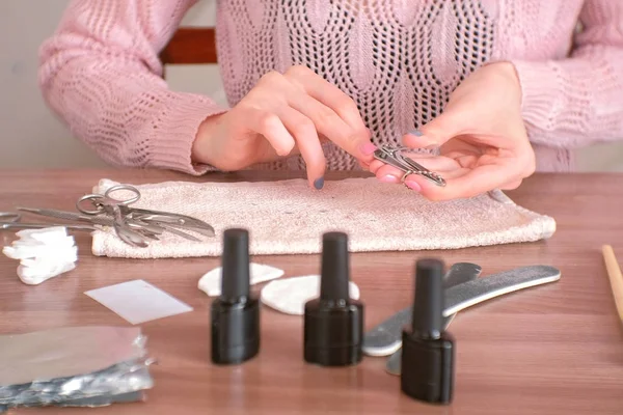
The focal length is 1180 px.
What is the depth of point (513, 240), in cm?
86.7
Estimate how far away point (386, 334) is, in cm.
70.4
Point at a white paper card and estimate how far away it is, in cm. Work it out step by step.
Location: (138, 301)
Opposite edges: (84, 293), (191, 309)
Span in pixels = sqrt((191 - 84)^2 + (309 - 293)^2) = 108 px
Real span ≈ 6.9 cm
Depth = focal length * real span / span in pixels = 1180 * 6.9 / 108 = 75.4 cm
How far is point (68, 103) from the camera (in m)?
1.212
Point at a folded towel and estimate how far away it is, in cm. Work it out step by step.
Location: (326, 212)
Opposite edges: (99, 230), (553, 221)
Span in pixels = sqrt((553 - 99)^2 + (230 - 221)^2) = 454 px
Real span ≈ 35.0 cm
Depth = focal length * real span / span in pixels = 1180 * 35.0 / 454 = 91.0 cm
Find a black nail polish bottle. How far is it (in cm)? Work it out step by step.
Location: (428, 340)
Opposite edges: (428, 259), (428, 402)
Span in pixels = 402 - 259 = 143 px
Real span ≈ 7.6 cm
Depth = focal length * real span / span in pixels = 1180 * 7.6 / 143 = 62.7 cm
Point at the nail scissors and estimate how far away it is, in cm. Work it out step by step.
Location: (140, 214)
Opposite edges: (81, 197), (214, 232)
Span in pixels = sqrt((214 - 81)^2 + (232 - 197)^2) = 138 px
Real span ≈ 10.2 cm
Depth = focal length * real span / span in pixels = 1180 * 10.2 / 138 = 87.2 cm
